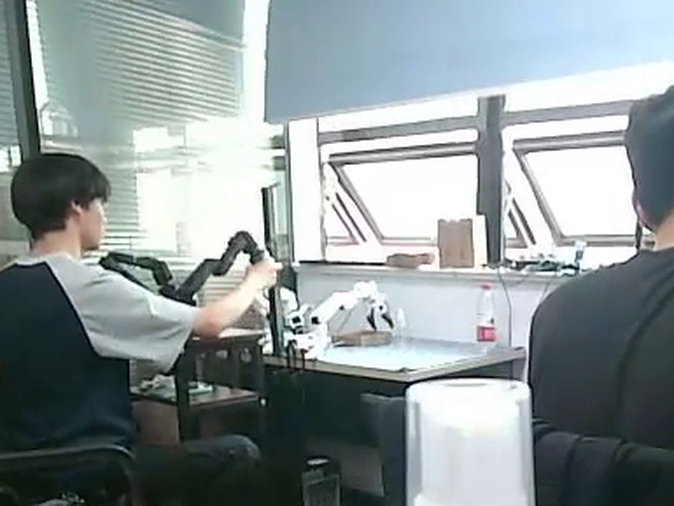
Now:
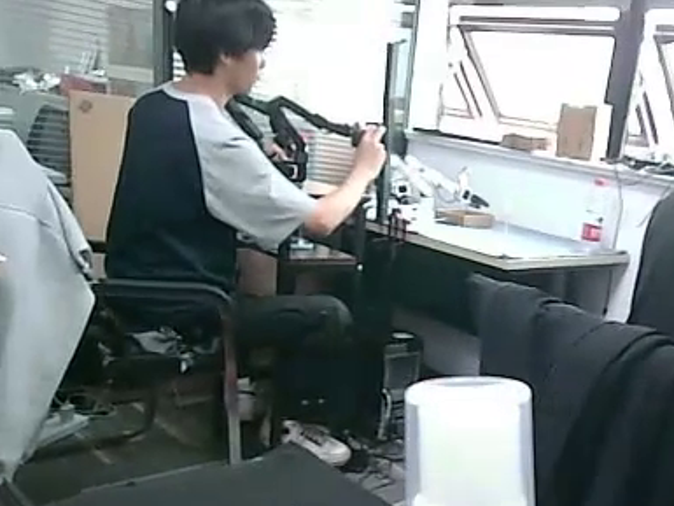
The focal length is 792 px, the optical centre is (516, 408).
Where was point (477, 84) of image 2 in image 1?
[355, 213]
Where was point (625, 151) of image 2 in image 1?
[506, 254]
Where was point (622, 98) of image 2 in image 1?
[493, 208]
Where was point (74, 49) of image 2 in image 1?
out of view
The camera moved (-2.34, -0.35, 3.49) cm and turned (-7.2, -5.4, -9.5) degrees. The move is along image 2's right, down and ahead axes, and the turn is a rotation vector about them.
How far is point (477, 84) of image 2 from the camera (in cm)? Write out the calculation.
Match in image 1: (355, 213)
Lens distortion: small
With the camera's turn undone = (355, 213) rotated by (7.2, 5.4, 9.5) degrees = (470, 88)
Shift in x = 470 - 477 = -7 px, too small to triangulate
Depth by eye: about 273.8 cm
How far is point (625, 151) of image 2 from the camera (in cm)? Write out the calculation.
Match in image 1: (506, 254)
Lens distortion: small
With the camera's turn undone = (506, 254) rotated by (7.2, 5.4, 9.5) degrees = (617, 154)
Shift in x = 617 - 625 = -8 px, too small to triangulate
Depth by eye: about 237.4 cm
